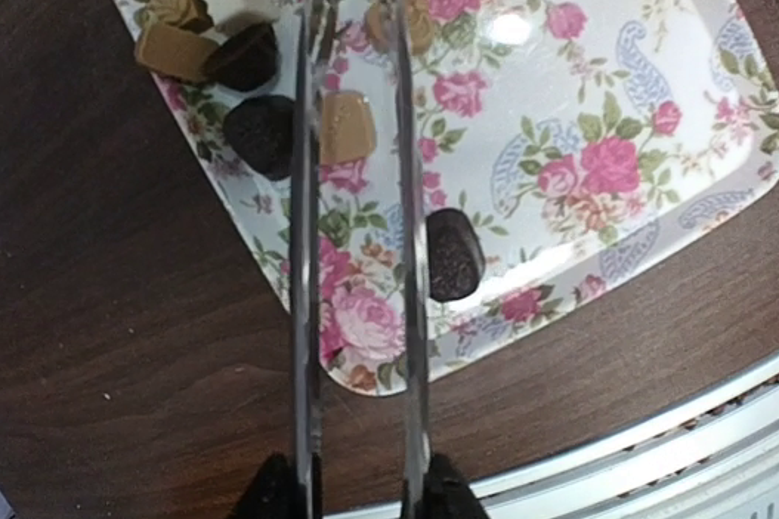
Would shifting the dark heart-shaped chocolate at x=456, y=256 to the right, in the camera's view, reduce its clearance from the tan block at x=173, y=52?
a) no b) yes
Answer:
a
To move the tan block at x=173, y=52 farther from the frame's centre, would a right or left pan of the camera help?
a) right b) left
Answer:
a
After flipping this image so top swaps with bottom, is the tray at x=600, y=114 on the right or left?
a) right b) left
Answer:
a
